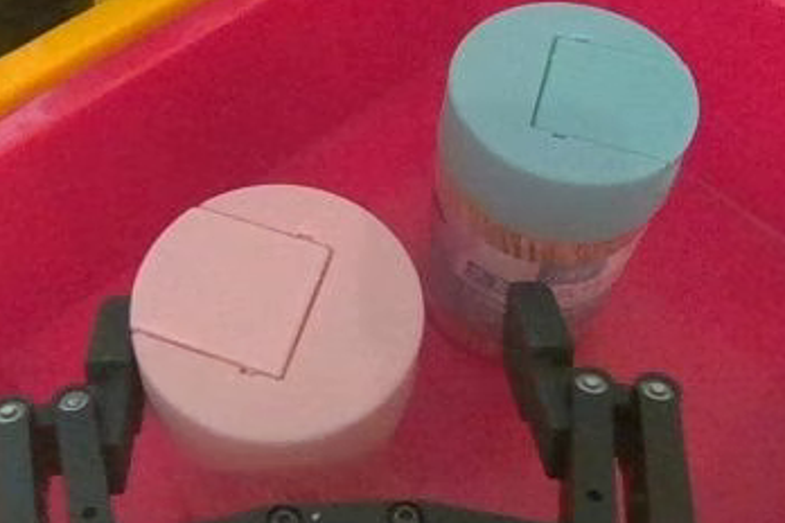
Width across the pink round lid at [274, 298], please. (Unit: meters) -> 0.049 m
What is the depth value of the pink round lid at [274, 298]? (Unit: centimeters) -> 15.5 cm
